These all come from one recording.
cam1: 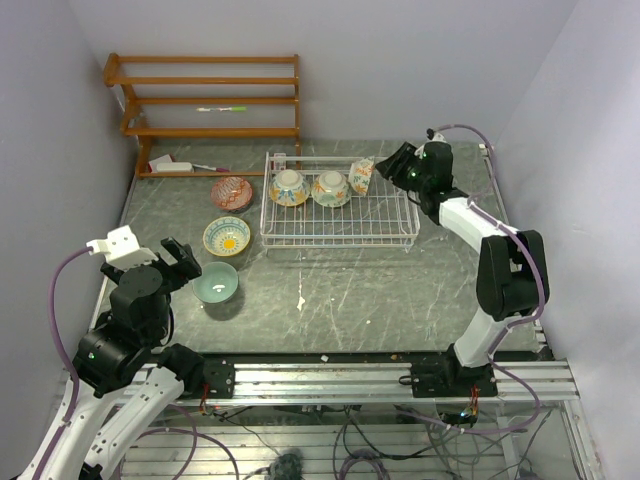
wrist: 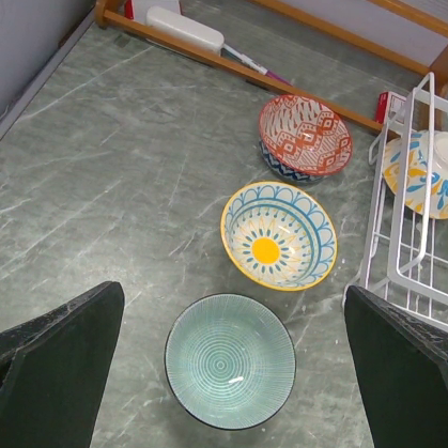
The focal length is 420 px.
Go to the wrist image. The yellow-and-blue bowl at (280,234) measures 0.122 m across.
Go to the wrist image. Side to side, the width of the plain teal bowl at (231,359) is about 0.111 m.
